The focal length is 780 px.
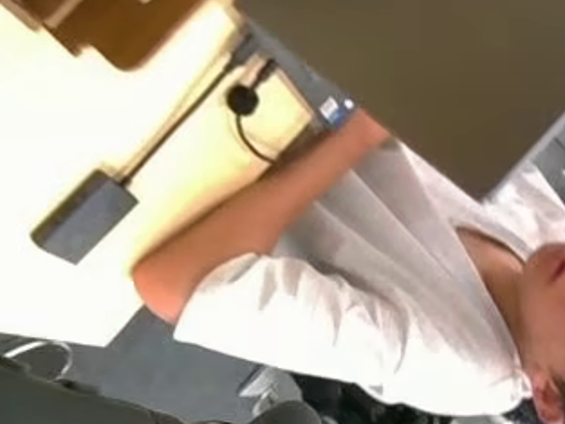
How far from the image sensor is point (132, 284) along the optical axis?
711 mm

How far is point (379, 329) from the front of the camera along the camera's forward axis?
70.1cm

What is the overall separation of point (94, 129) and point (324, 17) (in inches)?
6.90

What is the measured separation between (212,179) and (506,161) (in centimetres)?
34.7

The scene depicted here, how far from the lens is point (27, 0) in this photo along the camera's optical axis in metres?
0.30

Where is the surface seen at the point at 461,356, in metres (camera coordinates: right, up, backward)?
(0.173, -0.139, -0.727)

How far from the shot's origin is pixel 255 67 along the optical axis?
61.9cm

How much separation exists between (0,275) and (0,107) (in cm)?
14.6

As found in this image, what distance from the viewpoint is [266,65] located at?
62.2cm

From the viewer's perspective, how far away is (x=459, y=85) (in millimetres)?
428

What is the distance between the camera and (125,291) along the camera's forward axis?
0.71 m

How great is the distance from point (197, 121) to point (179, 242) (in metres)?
0.12

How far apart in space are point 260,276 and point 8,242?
8.18 inches

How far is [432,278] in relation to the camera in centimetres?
75.0

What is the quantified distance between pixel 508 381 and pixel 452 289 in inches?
4.51

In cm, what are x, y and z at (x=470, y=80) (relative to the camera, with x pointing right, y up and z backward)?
(10.5, 7.3, -42.6)

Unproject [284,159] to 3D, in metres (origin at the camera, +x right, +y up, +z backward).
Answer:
(0.005, 0.049, -0.762)

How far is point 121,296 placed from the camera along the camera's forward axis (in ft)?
2.35
